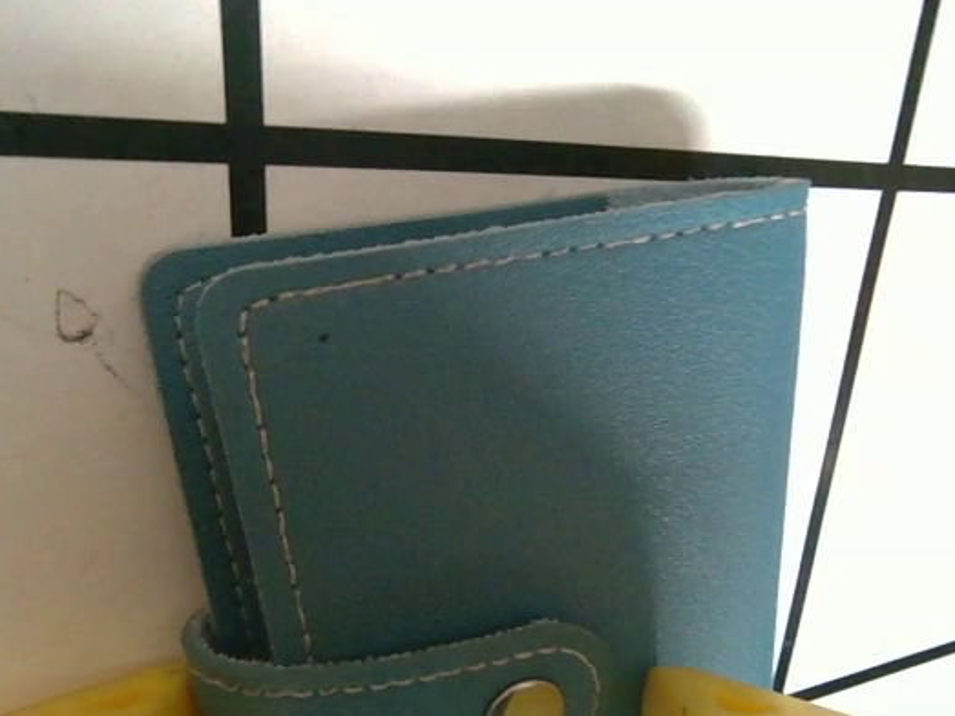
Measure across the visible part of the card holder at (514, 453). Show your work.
Actual span ≈ 7.3 cm
Opposite edges: (192, 525), (782, 525)
Apparent span = 782 − 192 = 590 px
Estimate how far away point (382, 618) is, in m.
0.07
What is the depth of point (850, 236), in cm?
11.2
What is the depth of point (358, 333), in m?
0.07
